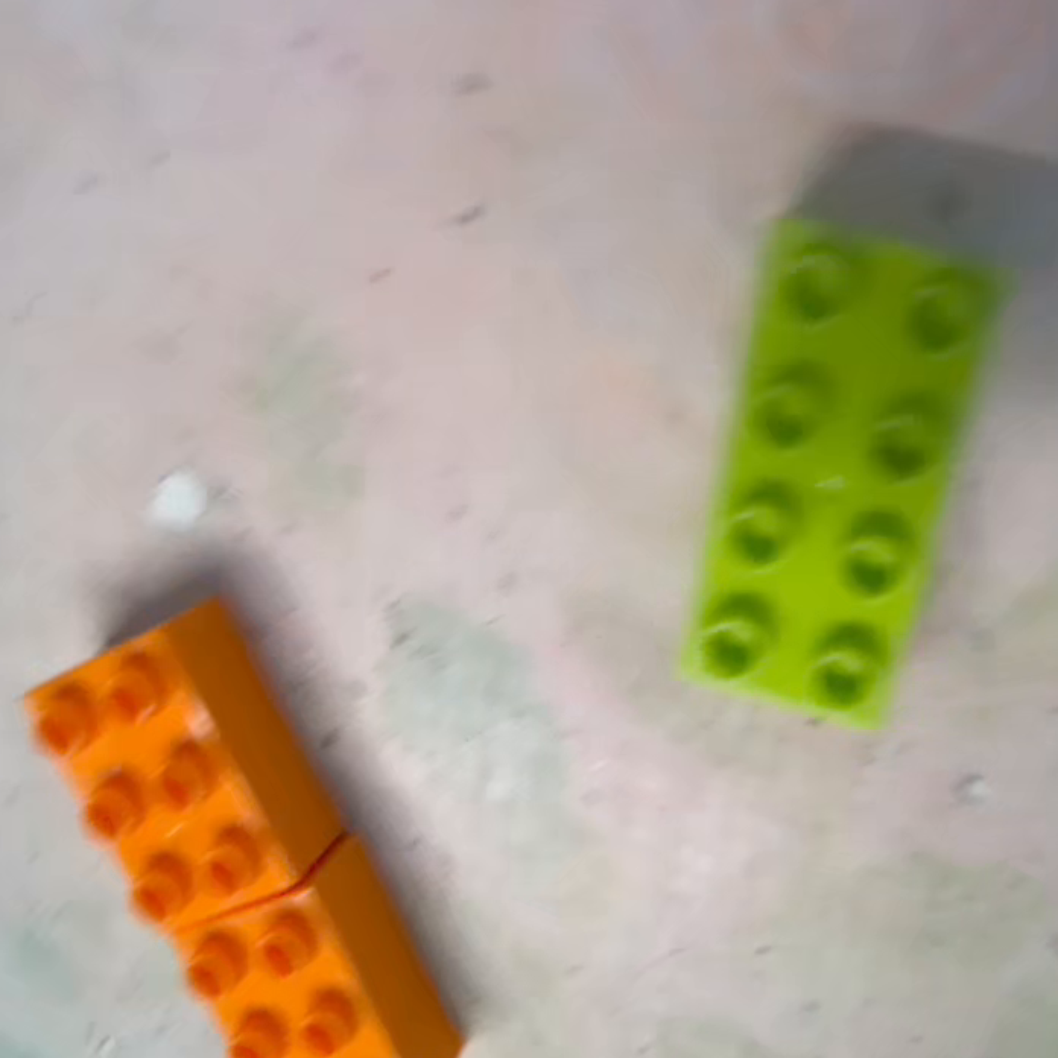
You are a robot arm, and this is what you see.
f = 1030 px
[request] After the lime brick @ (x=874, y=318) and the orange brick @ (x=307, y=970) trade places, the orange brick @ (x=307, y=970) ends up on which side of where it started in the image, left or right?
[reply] right
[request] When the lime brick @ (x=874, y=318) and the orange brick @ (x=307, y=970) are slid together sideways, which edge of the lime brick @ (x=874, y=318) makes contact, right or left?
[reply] left
